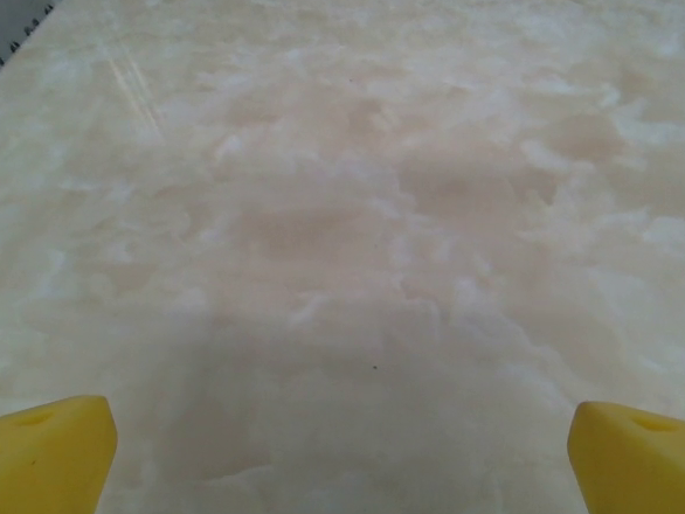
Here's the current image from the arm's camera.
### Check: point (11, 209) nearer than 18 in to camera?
yes

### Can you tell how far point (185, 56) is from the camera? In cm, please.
28.9

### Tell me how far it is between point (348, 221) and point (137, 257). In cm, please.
9.5

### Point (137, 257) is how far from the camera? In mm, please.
201

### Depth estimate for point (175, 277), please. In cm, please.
19.4

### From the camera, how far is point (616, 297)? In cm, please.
17.7

